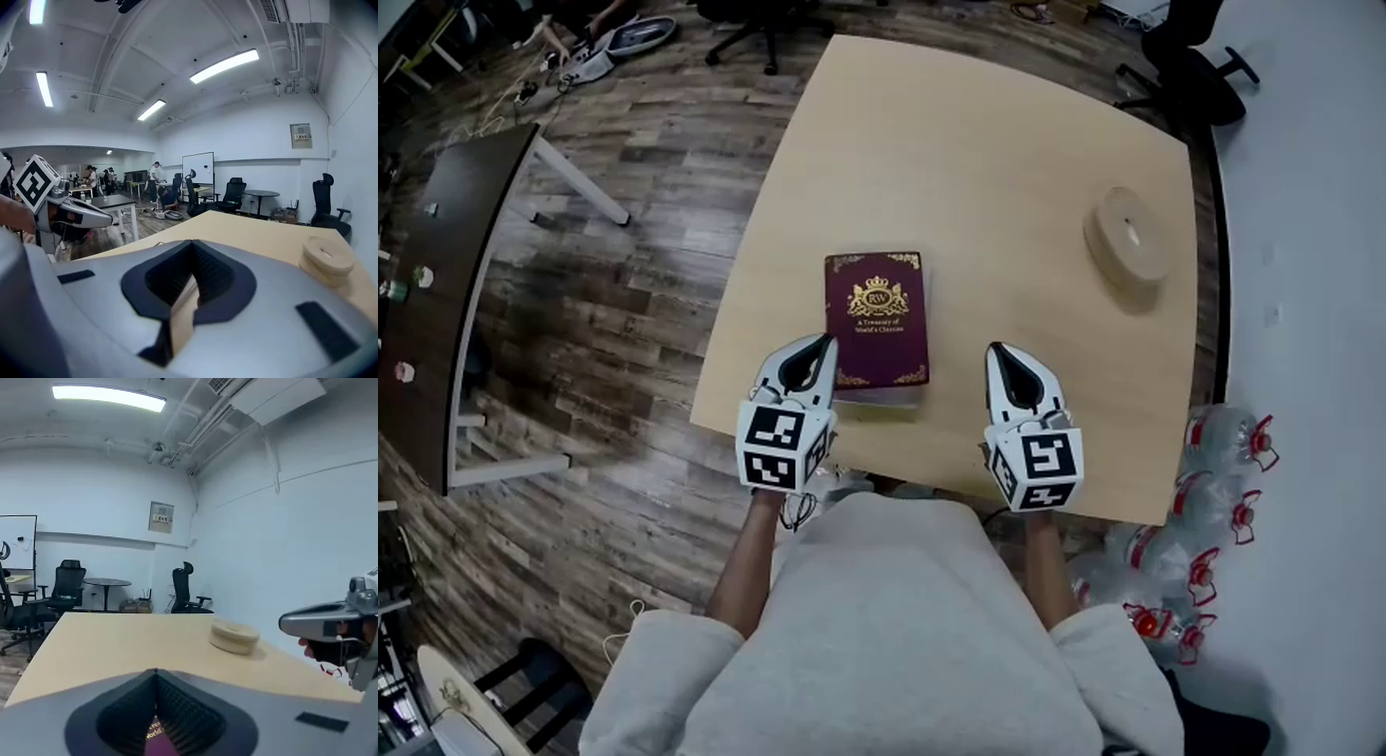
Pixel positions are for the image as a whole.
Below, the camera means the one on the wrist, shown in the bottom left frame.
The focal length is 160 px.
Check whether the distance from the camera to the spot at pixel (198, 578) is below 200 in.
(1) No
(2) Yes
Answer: 2
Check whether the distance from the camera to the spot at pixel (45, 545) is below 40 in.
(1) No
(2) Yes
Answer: 1
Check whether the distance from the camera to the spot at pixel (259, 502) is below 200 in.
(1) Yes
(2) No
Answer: 1
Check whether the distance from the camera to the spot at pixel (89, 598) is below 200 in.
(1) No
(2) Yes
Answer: 2
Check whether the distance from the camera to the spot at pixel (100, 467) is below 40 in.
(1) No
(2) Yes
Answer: 1
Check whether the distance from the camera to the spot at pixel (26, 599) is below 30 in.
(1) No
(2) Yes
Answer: 1
